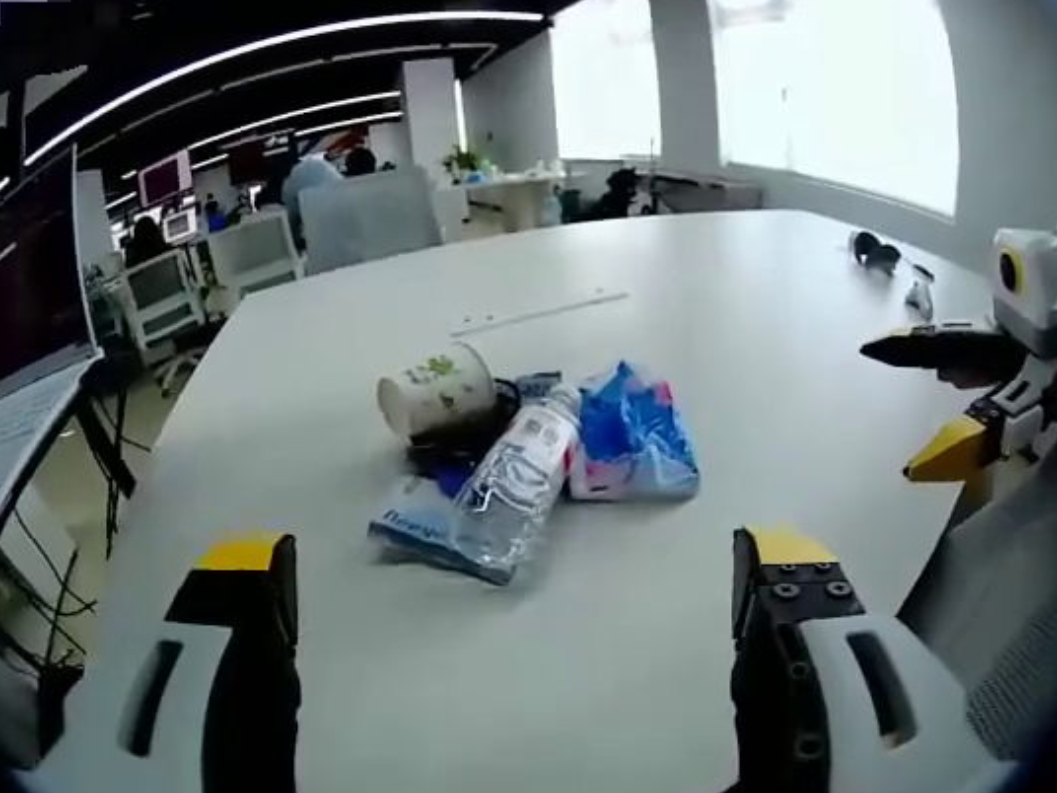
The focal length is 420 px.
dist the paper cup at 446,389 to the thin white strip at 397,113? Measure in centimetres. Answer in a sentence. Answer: The segment joining the paper cup at 446,389 and the thin white strip at 397,113 has a length of 641 centimetres.
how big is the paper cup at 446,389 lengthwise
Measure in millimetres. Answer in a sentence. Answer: Physically, the paper cup at 446,389 is about 94 millimetres in length.
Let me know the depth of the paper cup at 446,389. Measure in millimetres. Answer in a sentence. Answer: From the lens, the paper cup at 446,389 is about 331 millimetres away.
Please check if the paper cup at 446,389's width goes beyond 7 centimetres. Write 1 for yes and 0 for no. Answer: 0
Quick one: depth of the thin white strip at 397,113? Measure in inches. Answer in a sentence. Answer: The estimated depth of the thin white strip at 397,113 from the camera is 209 inches.
